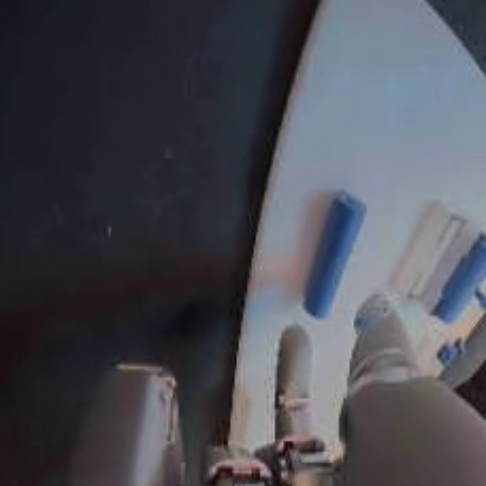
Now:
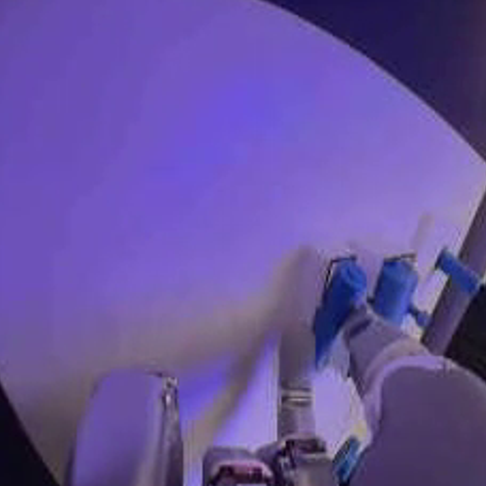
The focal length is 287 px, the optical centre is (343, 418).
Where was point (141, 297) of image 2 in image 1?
[359, 164]
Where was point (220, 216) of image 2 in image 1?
[410, 145]
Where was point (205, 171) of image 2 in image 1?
[414, 115]
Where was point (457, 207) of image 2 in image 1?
out of view
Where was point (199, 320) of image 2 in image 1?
[374, 203]
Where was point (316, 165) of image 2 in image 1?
[460, 145]
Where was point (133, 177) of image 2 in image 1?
[386, 93]
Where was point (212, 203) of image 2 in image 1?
[410, 135]
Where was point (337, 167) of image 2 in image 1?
[469, 152]
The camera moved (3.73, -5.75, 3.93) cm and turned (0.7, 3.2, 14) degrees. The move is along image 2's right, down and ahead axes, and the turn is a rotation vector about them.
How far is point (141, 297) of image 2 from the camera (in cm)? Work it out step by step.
Same point in image 1: (359, 164)
Lens distortion: too large to triangulate
Estimated depth ≈ 6.7 cm
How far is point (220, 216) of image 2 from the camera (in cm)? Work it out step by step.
Same point in image 1: (410, 145)
Lens distortion: too large to triangulate
Estimated depth ≈ 7.5 cm
